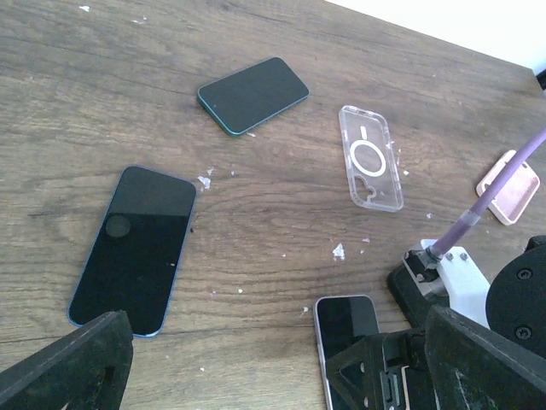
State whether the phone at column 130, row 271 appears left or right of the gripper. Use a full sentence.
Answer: Horizontally, the phone at column 130, row 271 is offset from the gripper to the left.
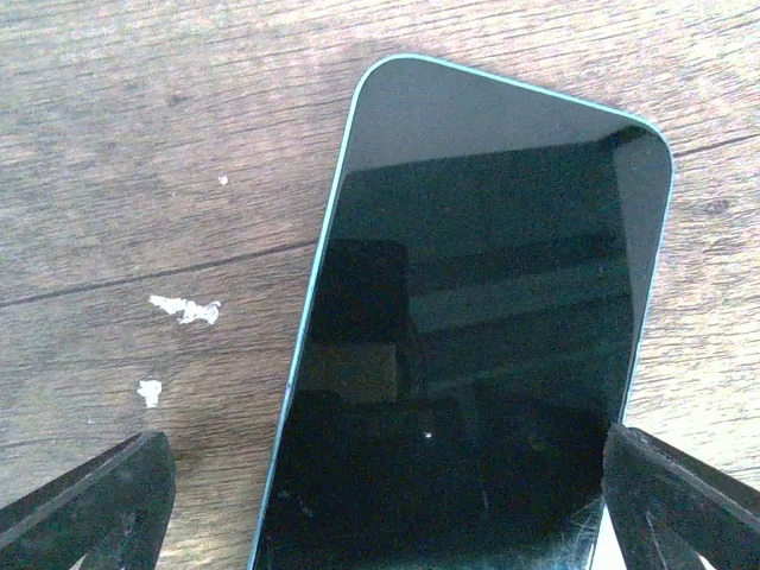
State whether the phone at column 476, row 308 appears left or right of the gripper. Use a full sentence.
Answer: Horizontally, the phone at column 476, row 308 is offset from the gripper to the right.
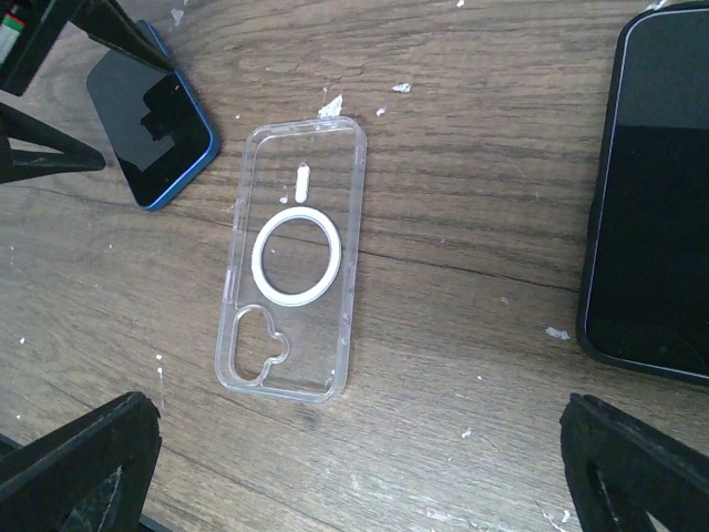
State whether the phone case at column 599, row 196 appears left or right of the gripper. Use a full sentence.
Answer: Horizontally, the phone case at column 599, row 196 is offset from the gripper to the right.
